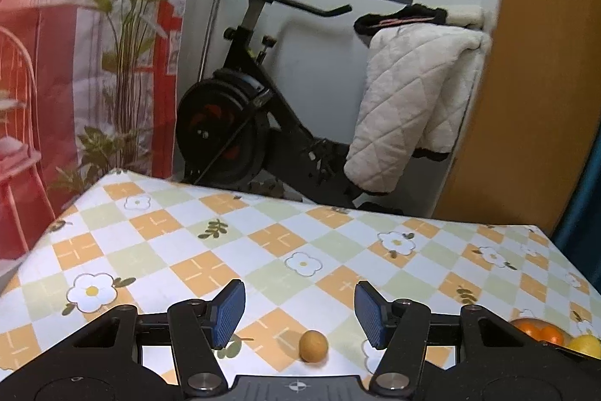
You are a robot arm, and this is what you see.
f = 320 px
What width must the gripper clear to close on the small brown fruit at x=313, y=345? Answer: Best guess: 1.0 inches.
